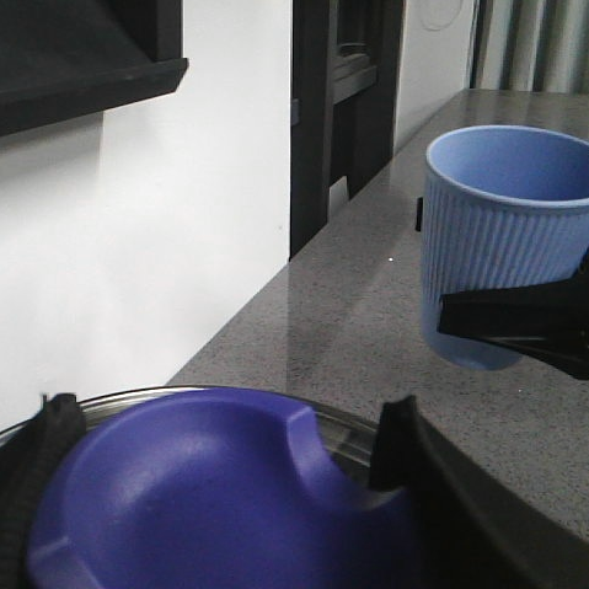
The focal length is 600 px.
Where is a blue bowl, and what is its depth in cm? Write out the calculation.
Position in the image: (213, 487)
Edges: (47, 488), (362, 488)
Size in pixels = 362 - 47 = 315 px
Actual size: about 5.1 cm
Distance = focal length * actual size / size in pixels = 600 * 5.1 / 315 = 9.7 cm
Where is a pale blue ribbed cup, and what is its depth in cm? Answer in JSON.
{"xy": [510, 235], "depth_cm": 25.9}
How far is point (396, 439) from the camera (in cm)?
10.0
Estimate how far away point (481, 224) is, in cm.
26.2
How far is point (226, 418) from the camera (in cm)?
11.0
